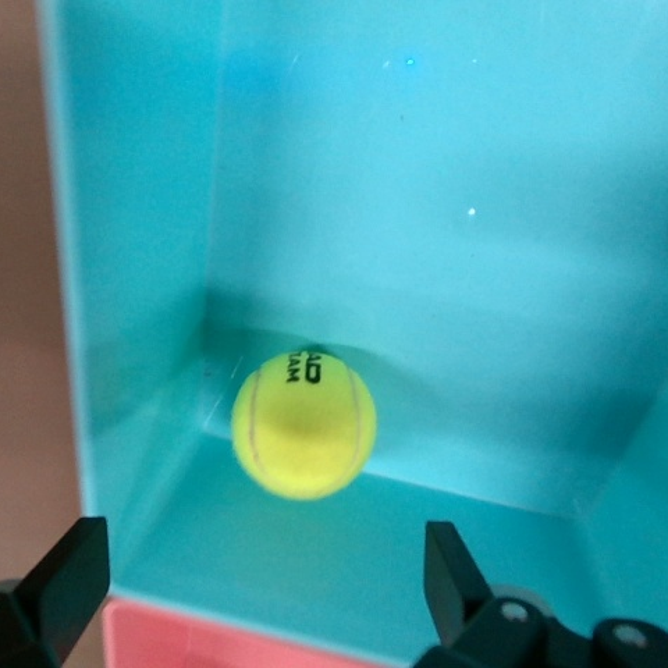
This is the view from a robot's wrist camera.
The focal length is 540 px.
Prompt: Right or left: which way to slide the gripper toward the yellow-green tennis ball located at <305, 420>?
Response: right

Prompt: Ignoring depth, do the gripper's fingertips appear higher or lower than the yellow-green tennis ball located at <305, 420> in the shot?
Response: lower

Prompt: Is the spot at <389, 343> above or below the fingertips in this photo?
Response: above

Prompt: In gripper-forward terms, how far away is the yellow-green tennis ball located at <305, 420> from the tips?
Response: 0.057 m

